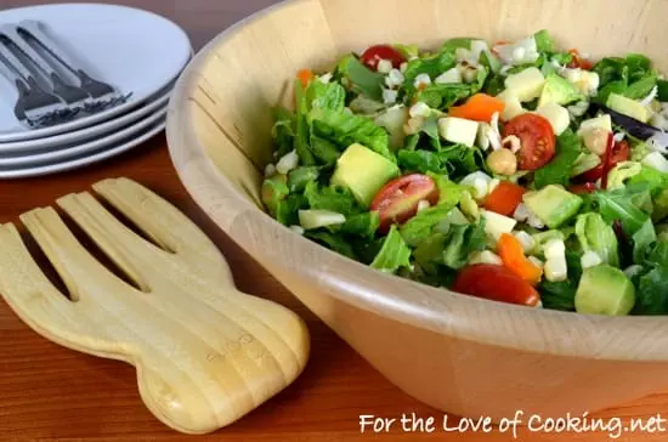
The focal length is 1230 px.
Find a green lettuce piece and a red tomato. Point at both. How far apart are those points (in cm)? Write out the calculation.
Green lettuce piece: at (350, 130), depth ≈ 56.4 cm
Red tomato: at (496, 284), depth ≈ 48.1 cm
Offset in the image plane ≈ 8.7 cm
Depth offset = 56.4 - 48.1 = 8.3 cm
Straight-line distance = √(offset in the image plane² + depth offset²) = √(8.7² + 8.3²) = 12.0 cm
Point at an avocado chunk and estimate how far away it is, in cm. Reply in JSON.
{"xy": [363, 173], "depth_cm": 54.3}
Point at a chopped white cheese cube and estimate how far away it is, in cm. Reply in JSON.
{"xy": [458, 130], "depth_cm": 56.7}
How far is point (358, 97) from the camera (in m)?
0.62
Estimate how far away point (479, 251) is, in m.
0.51
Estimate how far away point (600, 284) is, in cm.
47.9
